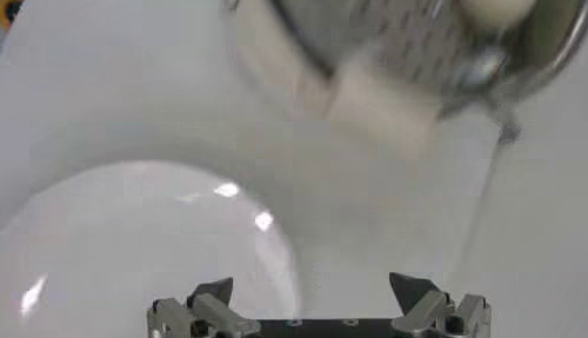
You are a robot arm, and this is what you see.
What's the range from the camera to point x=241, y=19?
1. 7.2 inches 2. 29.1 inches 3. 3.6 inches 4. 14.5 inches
4.
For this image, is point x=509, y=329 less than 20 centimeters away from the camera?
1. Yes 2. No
2.
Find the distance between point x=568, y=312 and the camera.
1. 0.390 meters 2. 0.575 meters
1.
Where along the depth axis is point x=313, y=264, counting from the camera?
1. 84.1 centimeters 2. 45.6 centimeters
2.
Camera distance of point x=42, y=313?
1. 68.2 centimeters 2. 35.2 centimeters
2.
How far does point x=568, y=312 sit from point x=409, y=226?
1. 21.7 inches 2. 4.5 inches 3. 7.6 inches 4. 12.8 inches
3.
